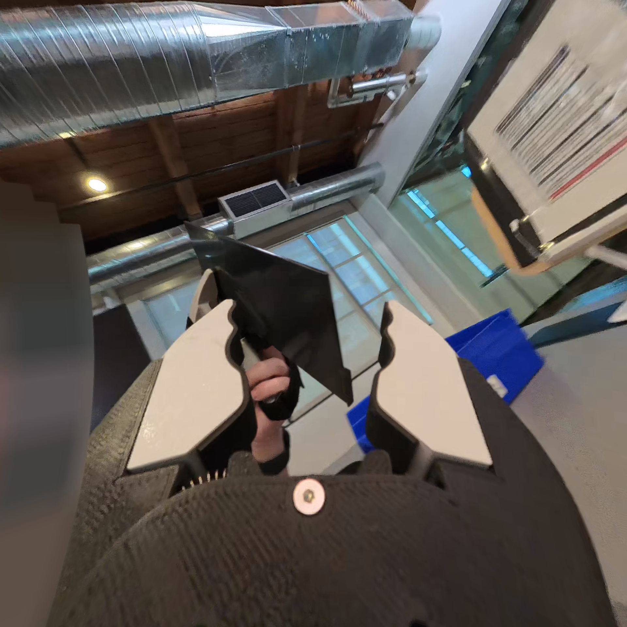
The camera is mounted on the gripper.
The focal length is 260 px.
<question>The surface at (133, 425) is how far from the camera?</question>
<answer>roughly 0.07 metres</answer>
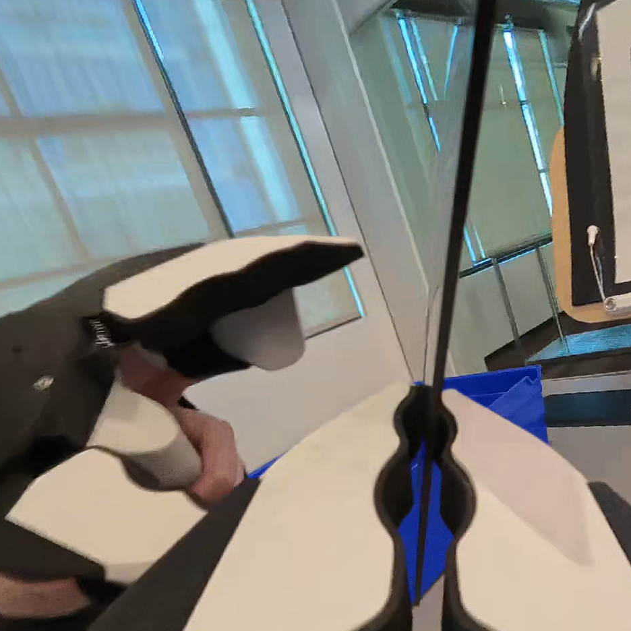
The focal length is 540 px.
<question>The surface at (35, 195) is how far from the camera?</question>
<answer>roughly 3.01 metres</answer>
